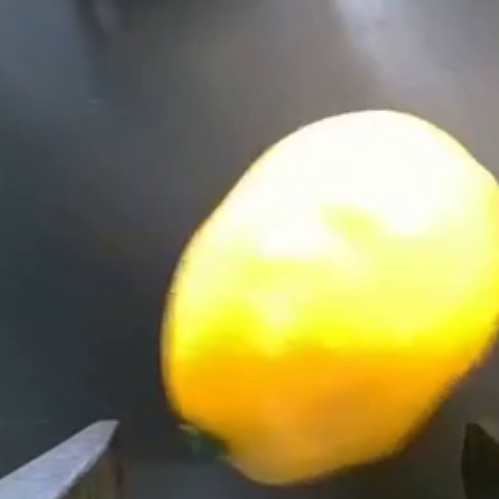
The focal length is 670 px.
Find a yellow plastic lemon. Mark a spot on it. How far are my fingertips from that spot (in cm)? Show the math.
Where the fingertips would meet: pixel (309, 449), depth ≈ 10.9 cm
Yellow plastic lemon: pixel (342, 283), depth ≈ 9.1 cm
Forward = object depth - fingertip depth = 9.1 - 10.9 = -1.8 cm
Right of the fingertips ≈ 0.3 cm
Down from the fingertips ≈ -2.6 cm
Total distance = √(forward² + right² + down²) = √((-1.8)² + 0.3² + (-2.6)²) = 3.2 cm
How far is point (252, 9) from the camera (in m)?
0.206
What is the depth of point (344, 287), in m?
0.091
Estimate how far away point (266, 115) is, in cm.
17.9
